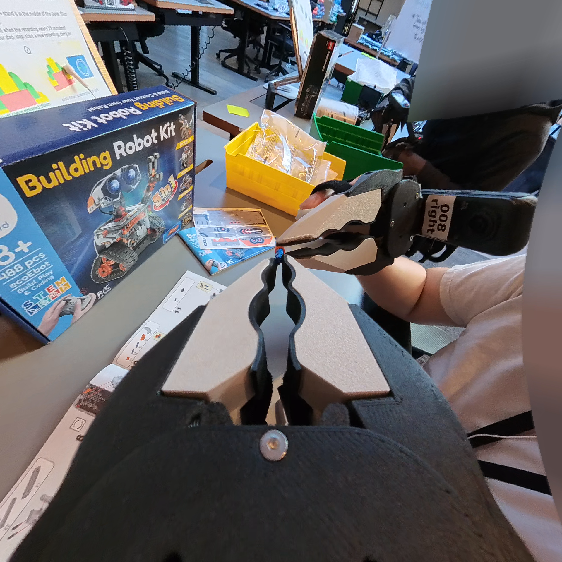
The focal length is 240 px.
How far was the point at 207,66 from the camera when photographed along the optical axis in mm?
3455

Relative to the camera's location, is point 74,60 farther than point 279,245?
Yes

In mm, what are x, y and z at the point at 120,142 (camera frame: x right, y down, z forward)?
(-176, -152, 259)

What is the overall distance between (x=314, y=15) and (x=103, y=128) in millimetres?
6299

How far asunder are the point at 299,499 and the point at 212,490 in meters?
0.02

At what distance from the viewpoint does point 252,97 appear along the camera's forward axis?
1035mm

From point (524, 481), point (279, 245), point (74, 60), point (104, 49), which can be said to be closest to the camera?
point (279, 245)

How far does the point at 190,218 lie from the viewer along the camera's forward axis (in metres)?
0.50

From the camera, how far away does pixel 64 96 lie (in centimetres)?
31.2

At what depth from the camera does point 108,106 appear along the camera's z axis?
267 millimetres

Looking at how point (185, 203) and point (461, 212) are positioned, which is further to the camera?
point (185, 203)

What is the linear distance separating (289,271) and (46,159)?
0.24 m

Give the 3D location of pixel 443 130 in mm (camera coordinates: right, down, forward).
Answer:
(587, -545, 853)

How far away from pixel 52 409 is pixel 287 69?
559.2 cm

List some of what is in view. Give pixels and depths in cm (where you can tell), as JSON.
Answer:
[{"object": "yellow bin", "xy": [273, 182], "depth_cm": 56.4}, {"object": "green bin", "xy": [349, 142]}, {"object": "blue robot kit box", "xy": [100, 194], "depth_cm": 26.8}, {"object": "grey table", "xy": [212, 188], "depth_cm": 60.2}]

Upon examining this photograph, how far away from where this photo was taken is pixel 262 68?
4085 millimetres

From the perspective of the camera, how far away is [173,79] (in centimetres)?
275.0

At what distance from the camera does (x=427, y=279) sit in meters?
0.43
